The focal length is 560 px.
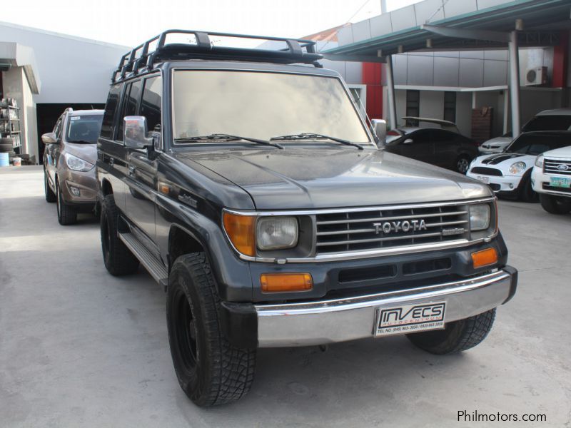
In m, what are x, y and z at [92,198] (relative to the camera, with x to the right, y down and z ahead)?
(-2.80, -0.22, 8.09)

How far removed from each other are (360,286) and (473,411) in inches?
39.8

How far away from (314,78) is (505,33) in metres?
14.4

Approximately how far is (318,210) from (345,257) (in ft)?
0.91

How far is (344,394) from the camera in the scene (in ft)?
10.6

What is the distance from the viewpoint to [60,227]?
8.41 m

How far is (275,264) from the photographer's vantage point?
2654mm

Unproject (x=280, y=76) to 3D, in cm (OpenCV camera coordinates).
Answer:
(-4, -105, 427)

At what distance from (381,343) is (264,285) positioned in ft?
5.54

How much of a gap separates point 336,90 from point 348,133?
0.42 m

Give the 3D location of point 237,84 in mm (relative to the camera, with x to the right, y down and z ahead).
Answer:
(-351, -945, 4062)

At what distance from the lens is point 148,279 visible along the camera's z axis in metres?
5.59

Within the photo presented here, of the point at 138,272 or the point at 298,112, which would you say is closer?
the point at 298,112

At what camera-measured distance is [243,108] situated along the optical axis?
397 cm

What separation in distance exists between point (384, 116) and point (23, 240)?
20895 mm

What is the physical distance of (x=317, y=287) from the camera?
2.66 meters

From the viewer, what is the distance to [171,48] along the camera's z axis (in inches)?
172

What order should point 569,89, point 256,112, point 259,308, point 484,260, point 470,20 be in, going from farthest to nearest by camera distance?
point 569,89 → point 470,20 → point 256,112 → point 484,260 → point 259,308

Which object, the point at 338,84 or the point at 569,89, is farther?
the point at 569,89

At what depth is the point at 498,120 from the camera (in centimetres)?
2683

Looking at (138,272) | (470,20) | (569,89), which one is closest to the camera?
(138,272)

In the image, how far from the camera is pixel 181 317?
325cm

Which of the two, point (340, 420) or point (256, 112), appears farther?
point (256, 112)
